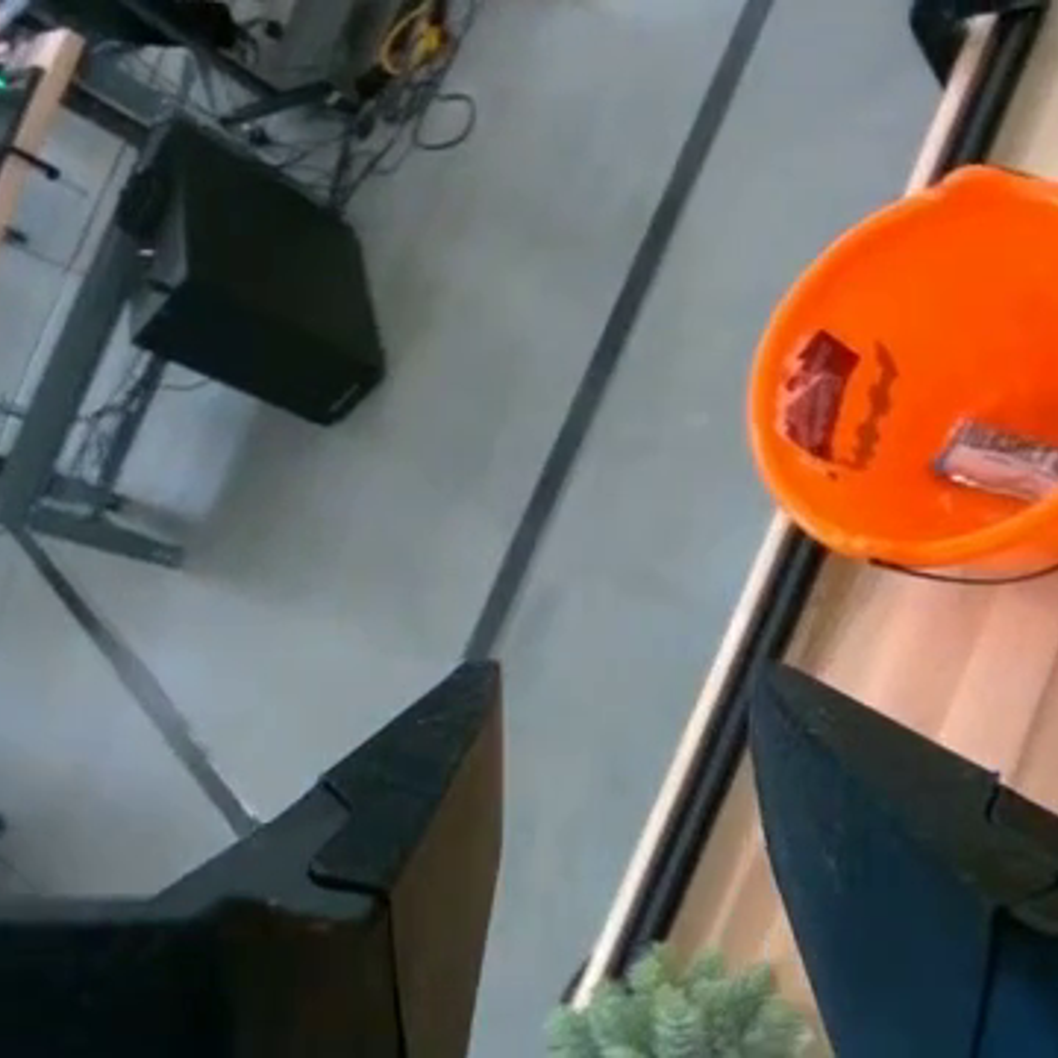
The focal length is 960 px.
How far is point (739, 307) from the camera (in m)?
1.725
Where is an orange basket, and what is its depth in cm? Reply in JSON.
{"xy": [977, 312], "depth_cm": 45.6}
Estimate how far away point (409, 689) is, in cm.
205.8
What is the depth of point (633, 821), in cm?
156.7
